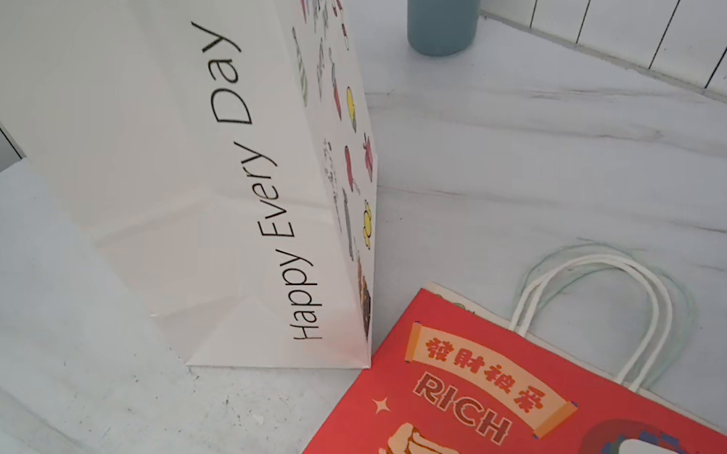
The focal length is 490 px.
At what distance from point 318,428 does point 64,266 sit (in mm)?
283

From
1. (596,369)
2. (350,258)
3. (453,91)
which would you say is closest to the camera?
(350,258)

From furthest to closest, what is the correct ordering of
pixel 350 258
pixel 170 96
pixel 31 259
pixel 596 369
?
pixel 31 259
pixel 596 369
pixel 350 258
pixel 170 96

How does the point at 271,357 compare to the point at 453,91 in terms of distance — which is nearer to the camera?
the point at 271,357

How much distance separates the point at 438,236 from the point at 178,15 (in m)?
0.29

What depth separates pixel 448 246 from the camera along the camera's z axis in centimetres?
40.9

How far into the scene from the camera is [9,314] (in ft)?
1.25

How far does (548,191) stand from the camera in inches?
17.32

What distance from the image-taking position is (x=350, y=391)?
1.056ft

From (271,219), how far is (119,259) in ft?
0.30

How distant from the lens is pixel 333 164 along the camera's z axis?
23.9cm

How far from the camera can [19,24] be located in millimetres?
163

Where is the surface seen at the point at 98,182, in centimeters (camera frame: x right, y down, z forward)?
(-12.2, -1.9, 21.1)

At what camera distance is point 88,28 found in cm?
16.6

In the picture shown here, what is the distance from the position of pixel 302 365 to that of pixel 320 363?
14 mm

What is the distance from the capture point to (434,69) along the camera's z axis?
0.57 m

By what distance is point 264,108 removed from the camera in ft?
0.63

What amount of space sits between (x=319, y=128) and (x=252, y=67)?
4.3cm

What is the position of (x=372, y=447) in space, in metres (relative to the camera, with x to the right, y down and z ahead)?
(0.004, 0.129, 0.297)

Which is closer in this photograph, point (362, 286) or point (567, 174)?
point (362, 286)

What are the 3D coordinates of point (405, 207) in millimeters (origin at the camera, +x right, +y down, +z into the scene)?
(32, -14, 438)

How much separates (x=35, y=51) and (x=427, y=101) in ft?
1.33

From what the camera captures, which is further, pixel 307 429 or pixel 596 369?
pixel 596 369
